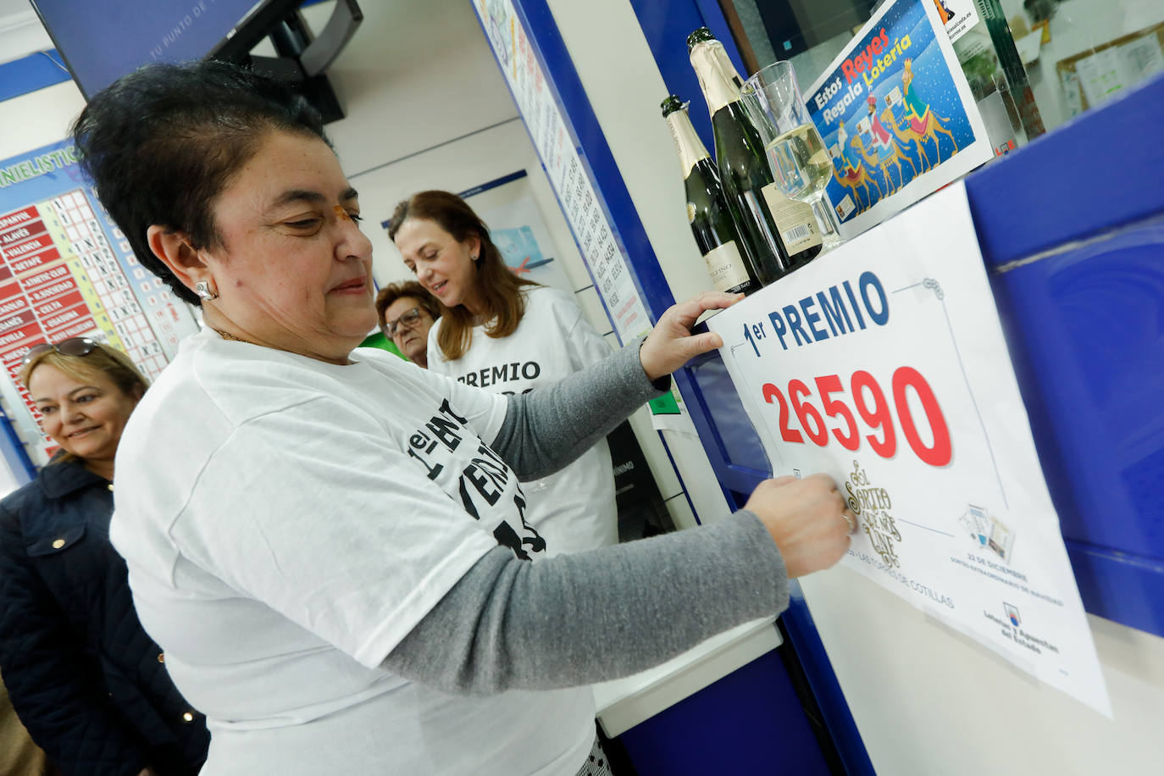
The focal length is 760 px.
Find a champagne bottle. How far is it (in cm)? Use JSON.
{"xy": [750, 171], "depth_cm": 90.9}
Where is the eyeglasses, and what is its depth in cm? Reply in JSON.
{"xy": [62, 349], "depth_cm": 154.8}
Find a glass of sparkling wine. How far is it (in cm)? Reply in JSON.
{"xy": [792, 143], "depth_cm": 70.3}
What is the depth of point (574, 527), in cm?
151.8
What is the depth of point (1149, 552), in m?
0.439
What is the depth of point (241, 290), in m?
0.704
